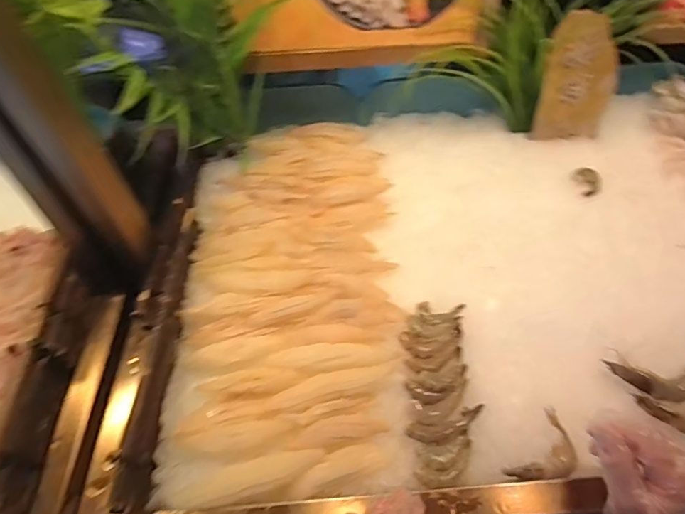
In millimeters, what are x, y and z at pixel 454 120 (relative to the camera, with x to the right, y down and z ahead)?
(174, -208, 687)

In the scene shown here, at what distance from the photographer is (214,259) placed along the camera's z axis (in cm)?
56.6

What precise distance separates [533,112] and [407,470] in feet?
1.664

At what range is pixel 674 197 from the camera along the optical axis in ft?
1.811

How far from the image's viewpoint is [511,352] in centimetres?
46.3

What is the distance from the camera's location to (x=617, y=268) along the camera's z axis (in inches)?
19.83

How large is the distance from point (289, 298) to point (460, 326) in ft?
0.634

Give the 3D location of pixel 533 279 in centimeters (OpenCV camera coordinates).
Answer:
(22.5, 2.6, 50.6)

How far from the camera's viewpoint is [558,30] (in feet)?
1.857

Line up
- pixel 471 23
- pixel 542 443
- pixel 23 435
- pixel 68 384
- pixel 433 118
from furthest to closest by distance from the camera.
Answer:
pixel 433 118
pixel 471 23
pixel 68 384
pixel 23 435
pixel 542 443

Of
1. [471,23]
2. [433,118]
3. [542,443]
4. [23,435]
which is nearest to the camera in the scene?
[542,443]

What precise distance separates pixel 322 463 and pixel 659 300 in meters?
0.409

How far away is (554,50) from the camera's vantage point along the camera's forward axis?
0.577 m

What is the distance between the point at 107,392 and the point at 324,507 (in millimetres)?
264

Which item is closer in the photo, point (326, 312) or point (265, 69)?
point (326, 312)

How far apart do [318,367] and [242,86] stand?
1.215 feet

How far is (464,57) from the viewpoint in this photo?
0.588 metres

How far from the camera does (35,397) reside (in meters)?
0.465

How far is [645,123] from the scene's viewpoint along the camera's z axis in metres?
0.629

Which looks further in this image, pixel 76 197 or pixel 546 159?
pixel 546 159

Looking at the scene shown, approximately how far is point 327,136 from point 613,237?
0.415 m

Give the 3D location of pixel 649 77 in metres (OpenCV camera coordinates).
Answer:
(0.454, -0.265, 0.638)

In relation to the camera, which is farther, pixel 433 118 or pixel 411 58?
pixel 433 118
